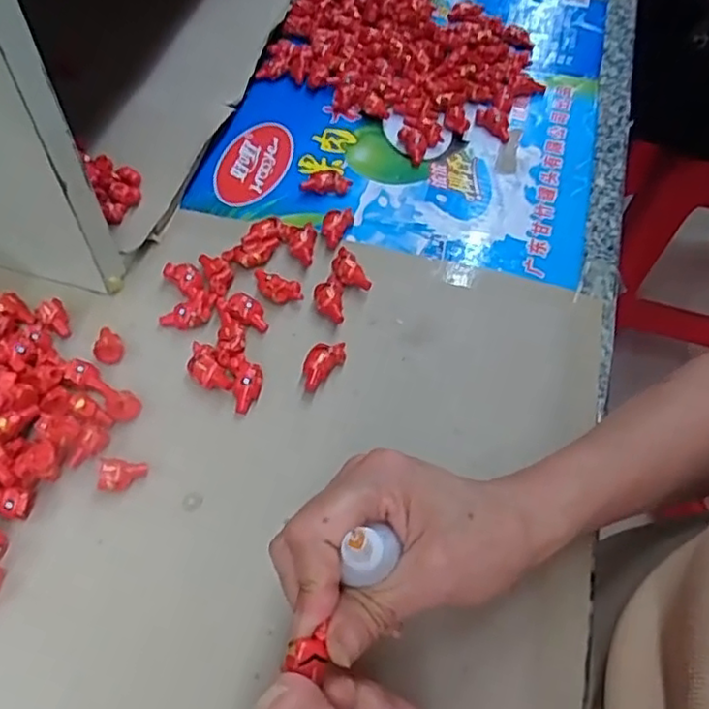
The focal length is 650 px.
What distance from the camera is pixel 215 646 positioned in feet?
1.034

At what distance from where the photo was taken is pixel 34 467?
0.340 meters

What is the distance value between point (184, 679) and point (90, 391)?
17.0cm

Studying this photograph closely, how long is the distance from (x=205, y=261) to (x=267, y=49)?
0.243 metres

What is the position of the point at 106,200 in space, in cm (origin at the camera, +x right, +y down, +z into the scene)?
(-17.1, -10.6, 44.6)

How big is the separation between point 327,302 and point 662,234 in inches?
35.09

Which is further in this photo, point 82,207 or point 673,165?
point 673,165

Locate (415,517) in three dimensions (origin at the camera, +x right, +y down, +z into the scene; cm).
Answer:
(2.4, 6.4, 25.5)

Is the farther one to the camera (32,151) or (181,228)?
(181,228)

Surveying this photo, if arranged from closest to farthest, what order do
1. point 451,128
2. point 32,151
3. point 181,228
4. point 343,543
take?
1. point 343,543
2. point 32,151
3. point 181,228
4. point 451,128

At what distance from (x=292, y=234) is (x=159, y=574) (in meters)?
0.234

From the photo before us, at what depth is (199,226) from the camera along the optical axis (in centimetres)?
46.9

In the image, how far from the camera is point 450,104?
21.04 inches

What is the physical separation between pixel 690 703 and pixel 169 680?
22.7cm

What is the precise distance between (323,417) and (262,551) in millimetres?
85

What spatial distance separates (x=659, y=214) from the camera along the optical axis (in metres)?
1.058

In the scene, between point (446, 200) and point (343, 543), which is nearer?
point (343, 543)

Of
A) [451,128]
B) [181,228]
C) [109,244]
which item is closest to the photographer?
[109,244]

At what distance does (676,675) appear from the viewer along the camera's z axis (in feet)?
0.887

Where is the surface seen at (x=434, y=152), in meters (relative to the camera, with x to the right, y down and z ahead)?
(0.064, -0.161, 0.518)

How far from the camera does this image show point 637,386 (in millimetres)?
1250

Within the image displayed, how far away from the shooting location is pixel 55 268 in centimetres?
43.7

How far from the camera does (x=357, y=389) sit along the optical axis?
0.396 m
